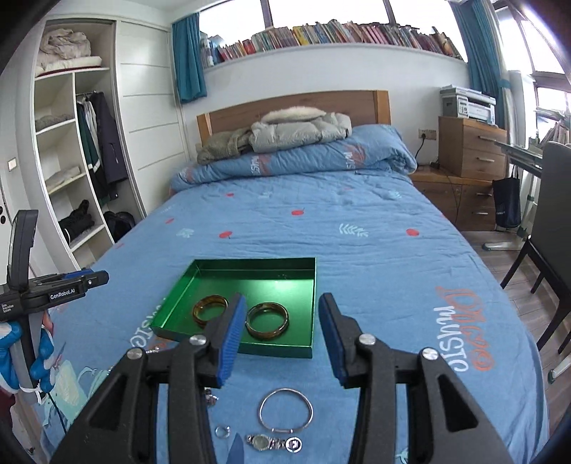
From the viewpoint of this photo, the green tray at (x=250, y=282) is 0.463 m away.
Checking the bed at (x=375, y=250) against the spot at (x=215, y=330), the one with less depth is the spot at (x=215, y=330).
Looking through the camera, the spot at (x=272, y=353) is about 0.297 m away.
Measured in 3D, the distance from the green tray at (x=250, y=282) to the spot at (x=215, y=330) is 0.384 m.
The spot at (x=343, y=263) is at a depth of 0.481 m.
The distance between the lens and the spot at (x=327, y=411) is 0.214 m.
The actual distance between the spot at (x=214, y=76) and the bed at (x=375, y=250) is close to 1.874 m.
